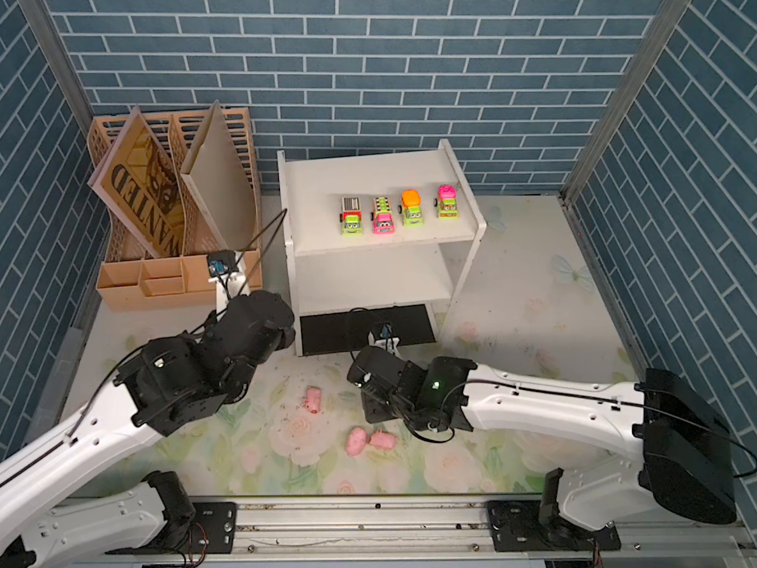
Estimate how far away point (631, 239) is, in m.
1.036
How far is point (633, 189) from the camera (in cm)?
102.6
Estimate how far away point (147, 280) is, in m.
0.989
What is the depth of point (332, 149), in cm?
116.2
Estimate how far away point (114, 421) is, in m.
0.430
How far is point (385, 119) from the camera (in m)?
1.093
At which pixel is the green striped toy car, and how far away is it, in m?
(384, 223), 0.684 m
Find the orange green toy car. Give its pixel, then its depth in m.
(409, 208), 0.697 m
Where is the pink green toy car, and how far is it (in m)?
(446, 200), 0.707 m
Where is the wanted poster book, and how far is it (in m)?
(138, 175), 0.945 m
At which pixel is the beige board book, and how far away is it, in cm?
(214, 170), 97.8 cm
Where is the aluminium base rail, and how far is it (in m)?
(217, 530), 0.746 m
